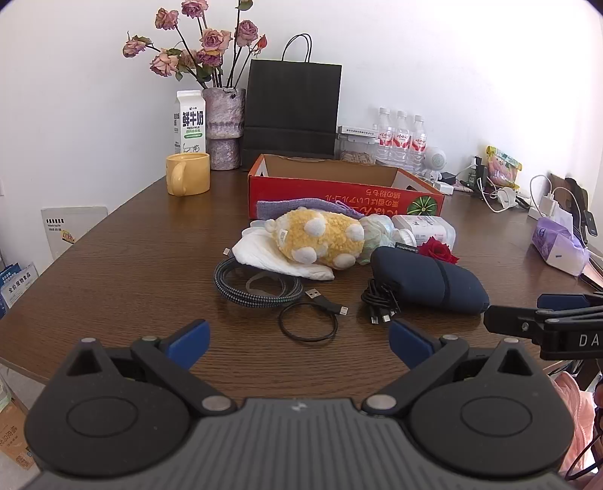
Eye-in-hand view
1. Given the yellow mug, is the red cardboard box at (x=377, y=189) left or right of it in the image?
Right.
2. Which horizontal direction in the frame leads the white cloth at (x=258, y=250) to the red cardboard box at (x=377, y=189)?
Right.
3. is the yellow plush toy less than 3 cm across
Yes or no?
No.
4. quick one: does the yellow plush toy move right or left to get to the milk carton at (x=189, y=113)?
Left.
5. is the milk carton at (x=189, y=113) down or up from the white cloth at (x=258, y=250) in the photo? one word answer
Up.
6. The yellow plush toy is fixed. To meet it, should the yellow mug go farther from the camera or closer to the camera? Reply with one of those two words.
Closer.
7. Suppose the yellow plush toy doesn't move. Would the milk carton at (x=189, y=113) have to travel farther from the camera or closer to the camera to reach it?
Closer.
